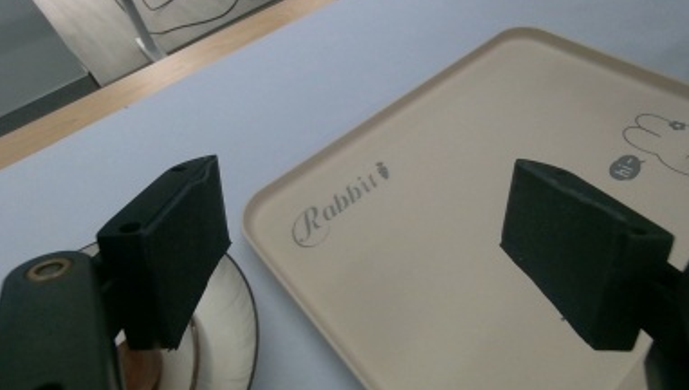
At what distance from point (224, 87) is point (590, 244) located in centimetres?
42.1

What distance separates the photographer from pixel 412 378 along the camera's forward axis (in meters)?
0.233

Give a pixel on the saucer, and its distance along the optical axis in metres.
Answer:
(233, 336), 0.235 metres

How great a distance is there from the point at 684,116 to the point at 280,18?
0.479 metres

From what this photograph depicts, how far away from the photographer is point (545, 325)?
0.803 ft

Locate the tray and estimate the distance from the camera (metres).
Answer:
(462, 246), 0.284 metres

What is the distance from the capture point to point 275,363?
0.248m

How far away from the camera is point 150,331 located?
7.7cm

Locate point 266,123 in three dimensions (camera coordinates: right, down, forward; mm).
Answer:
(-79, -72, 391)

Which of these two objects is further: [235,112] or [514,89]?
[235,112]

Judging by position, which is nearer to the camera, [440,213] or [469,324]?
[469,324]

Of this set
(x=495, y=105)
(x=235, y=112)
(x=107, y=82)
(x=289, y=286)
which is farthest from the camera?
(x=107, y=82)

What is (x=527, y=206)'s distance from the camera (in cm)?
10.0

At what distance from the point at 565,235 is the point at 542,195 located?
11 millimetres

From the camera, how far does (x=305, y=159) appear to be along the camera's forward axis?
0.338m

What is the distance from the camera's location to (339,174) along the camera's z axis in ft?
1.104

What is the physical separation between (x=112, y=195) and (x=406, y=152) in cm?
26.8

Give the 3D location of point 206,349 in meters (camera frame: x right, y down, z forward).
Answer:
(-0.084, 0.093, 0.236)

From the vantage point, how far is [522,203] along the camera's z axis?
10.2 cm
